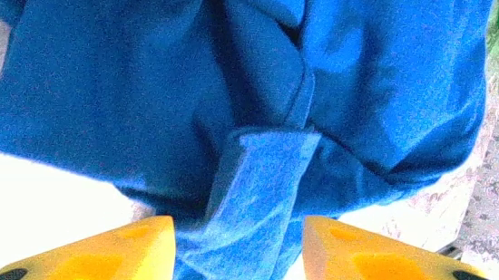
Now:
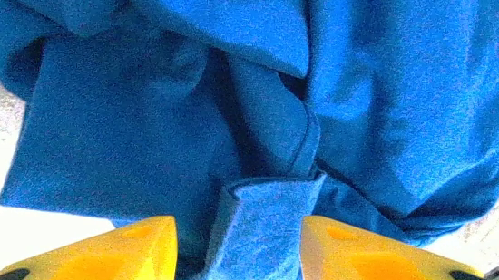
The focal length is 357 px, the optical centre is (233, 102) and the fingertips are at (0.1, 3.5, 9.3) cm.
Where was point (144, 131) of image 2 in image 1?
[132, 73]
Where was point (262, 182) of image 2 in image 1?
[260, 132]
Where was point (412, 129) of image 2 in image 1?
[400, 77]
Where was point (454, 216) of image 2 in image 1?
[433, 168]
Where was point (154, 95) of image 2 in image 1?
[146, 34]
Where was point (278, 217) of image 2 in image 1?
[271, 169]
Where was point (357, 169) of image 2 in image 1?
[344, 124]
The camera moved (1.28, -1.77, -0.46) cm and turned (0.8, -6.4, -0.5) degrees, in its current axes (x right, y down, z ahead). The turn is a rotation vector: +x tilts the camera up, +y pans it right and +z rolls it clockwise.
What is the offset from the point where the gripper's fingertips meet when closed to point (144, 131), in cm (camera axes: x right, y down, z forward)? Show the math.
Match in image 1: (132, 73)
Lens distortion: small
With the camera's turn undone = (132, 73) rotated by (-0.8, 6.4, 0.5) degrees = (174, 78)
Shift in y = 78 - 131 = -53 px
Pixels from centre = 78 - 102 = -24 px
Depth = (focal length × move down - pixels from centre × move ahead) / shift = (357 × (-1.77) - (-24) × (-0.46)) / (-53) = (-631.89 - 11.04) / (-53) = -642.93 / (-53) = 12.1 cm
Right of the camera = (x - centre x) × depth / focal length = (144 - 233) × 12.1 / 357 = -3.0 cm
Down from the camera = (y - centre y) × depth / focal length = (131 - 102) × 12.1 / 357 = 1.0 cm
Offset = (right, down, depth) - fingertips = (-3.0, 1.0, 12.1) - (0.1, 3.5, 9.3) = (-3.1, -2.5, 2.8) cm
Would closing now pinch that exact spot? no
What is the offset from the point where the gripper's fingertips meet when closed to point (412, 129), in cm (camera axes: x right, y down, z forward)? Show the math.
Match in image 1: (400, 77)
Lens distortion: small
With the camera's turn undone = (400, 77) rotated by (-0.8, 6.4, 0.5) degrees = (452, 82)
Shift in y = 82 - 129 = -47 px
Pixels from centre = 82 - 102 = -20 px
Depth = (focal length × move down - pixels from centre × move ahead) / shift = (357 × (-1.77) - (-20) × (-0.46)) / (-47) = (-631.89 - 9.2) / (-47) = -641.09 / (-47) = 13.6 cm
Right of the camera = (x - centre x) × depth / focal length = (412 - 233) × 13.6 / 357 = 6.8 cm
Down from the camera = (y - centre y) × depth / focal length = (129 - 102) × 13.6 / 357 = 1.0 cm
Offset = (right, down, depth) - fingertips = (6.8, 1.0, 13.6) - (0.1, 3.5, 9.3) = (6.7, -2.5, 4.3) cm
Would closing now pinch that exact spot? no
